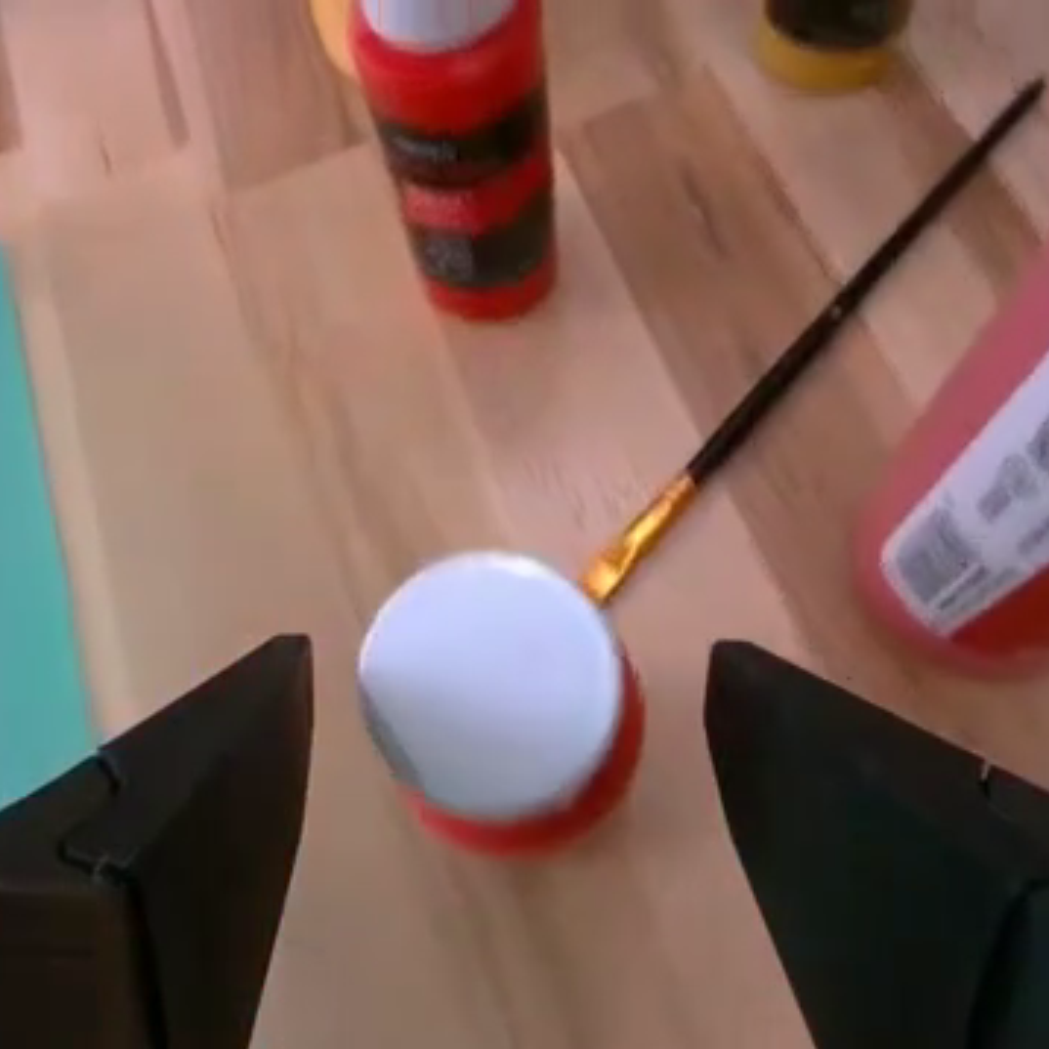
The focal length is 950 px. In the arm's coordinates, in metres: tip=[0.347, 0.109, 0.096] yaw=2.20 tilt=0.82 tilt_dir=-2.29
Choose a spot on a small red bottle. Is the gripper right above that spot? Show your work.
Small red bottle: pixel (499, 704)
Going straight down, the gripper lands at: (518, 700)
Gap right in the image ≈ 0.001 m
Gap up in the image ≈ -0.004 m
Image right, in the arm's axes = (cos(yaw), sin(yaw)) = (cos(2.20), sin(2.20)) = (-0.589, 0.808)
Image up, in the arm's axes = (-sin(yaw), cos(yaw)) = (-0.808, -0.589)
Move = gap right × image right + gap up × image up = 0.001 × (-0.589, 0.808) + (-0.004) × (-0.808, -0.589) = (0.003, 0.003) m
Target = tip + move = (0.347, 0.109) + (0.003, 0.003) = (0.350, 0.112) m
Distance to move = √(0.003² + 0.003²) = 0.004 m
Lined up (within 0.02 m)? 0.004 < 0.02, so yes
